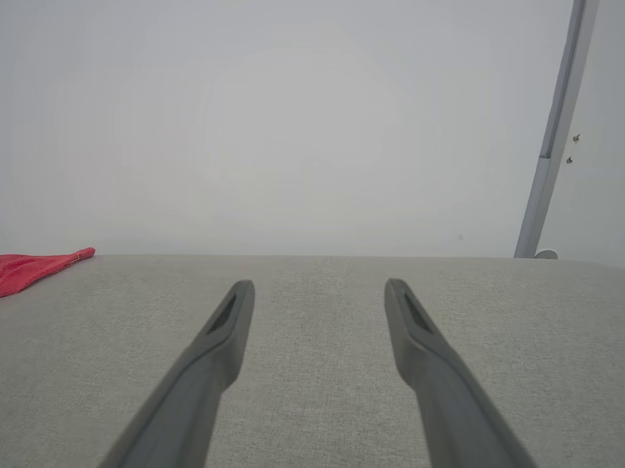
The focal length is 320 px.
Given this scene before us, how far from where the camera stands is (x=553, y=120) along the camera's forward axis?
56.3 cm

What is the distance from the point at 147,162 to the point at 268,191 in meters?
0.236

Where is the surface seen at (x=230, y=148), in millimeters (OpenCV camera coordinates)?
(-148, -154, 583)

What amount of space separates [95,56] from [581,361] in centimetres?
77.8

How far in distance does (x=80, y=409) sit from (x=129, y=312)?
12.3 cm

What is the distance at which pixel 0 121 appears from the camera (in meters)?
0.607

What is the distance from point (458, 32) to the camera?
473 mm

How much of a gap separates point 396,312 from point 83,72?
2.277 ft

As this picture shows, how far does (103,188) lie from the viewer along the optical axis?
2.114ft

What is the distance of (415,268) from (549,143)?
39.7 cm

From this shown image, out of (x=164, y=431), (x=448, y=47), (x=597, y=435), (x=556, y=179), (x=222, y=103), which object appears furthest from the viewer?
(x=556, y=179)

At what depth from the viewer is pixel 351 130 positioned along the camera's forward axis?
54.9 cm

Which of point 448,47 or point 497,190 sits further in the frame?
point 497,190

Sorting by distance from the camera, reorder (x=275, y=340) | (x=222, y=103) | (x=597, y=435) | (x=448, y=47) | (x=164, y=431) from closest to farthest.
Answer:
(x=164, y=431) → (x=597, y=435) → (x=275, y=340) → (x=448, y=47) → (x=222, y=103)

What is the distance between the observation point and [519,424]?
0.233 meters

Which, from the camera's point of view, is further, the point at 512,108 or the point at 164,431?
the point at 512,108

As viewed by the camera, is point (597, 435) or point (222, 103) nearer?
point (597, 435)

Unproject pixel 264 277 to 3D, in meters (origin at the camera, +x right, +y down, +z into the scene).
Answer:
(-0.063, 0.057, 0.430)

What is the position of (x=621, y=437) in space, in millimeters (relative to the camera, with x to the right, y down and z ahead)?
(219, 144, 219)

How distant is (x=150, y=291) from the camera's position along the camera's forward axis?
41.5 centimetres

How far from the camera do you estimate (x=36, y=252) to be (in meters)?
0.736

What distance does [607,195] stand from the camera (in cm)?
61.1

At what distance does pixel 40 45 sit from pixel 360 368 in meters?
0.724
